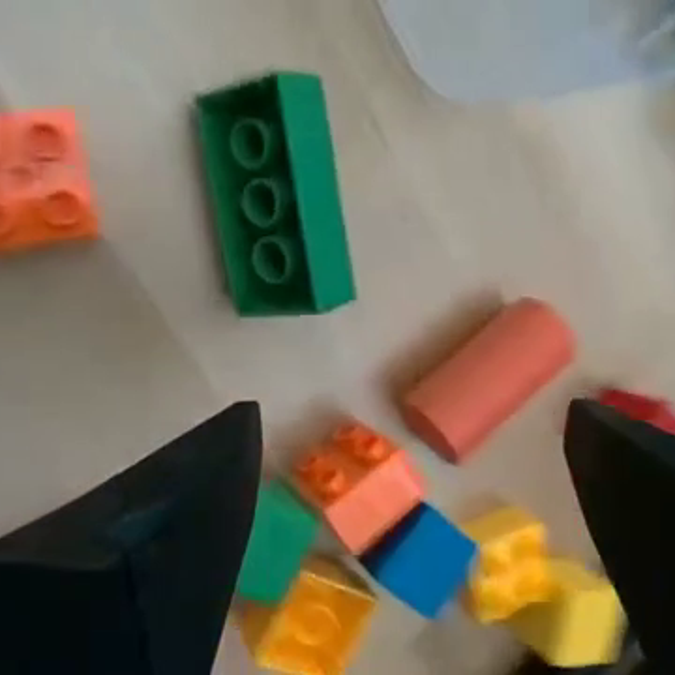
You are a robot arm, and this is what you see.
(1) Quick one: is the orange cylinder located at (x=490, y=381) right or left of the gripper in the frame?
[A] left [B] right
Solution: [B] right
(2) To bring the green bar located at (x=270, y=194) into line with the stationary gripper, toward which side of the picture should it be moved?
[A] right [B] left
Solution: [A] right
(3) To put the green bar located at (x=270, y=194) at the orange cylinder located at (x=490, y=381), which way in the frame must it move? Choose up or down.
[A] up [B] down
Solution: [B] down
